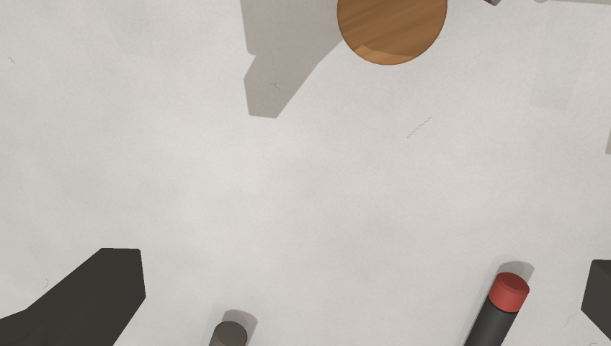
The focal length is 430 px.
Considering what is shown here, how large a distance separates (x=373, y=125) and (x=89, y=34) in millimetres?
93

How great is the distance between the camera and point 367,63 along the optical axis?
4.90 inches

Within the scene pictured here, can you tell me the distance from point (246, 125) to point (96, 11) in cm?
5.6

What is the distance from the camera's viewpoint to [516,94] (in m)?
0.122

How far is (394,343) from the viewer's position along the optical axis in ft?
0.566

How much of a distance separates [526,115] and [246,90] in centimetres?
8.4

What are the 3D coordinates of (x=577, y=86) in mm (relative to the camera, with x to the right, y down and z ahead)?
(75, -24, 119)

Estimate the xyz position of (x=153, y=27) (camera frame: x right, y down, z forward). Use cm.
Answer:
(-4.6, -4.4, 12.9)

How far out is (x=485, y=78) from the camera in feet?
0.399

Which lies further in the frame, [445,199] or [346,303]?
[346,303]

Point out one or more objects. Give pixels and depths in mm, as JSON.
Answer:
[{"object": "cylinder", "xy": [390, 27], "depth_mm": 96}]

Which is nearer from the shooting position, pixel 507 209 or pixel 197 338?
pixel 507 209

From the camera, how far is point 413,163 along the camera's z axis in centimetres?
13.6

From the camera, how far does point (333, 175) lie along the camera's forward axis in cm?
14.3

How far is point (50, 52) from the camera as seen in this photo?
0.454 ft

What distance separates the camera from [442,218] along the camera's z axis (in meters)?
0.144

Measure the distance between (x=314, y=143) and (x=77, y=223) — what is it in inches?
4.02

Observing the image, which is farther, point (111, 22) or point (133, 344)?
point (133, 344)
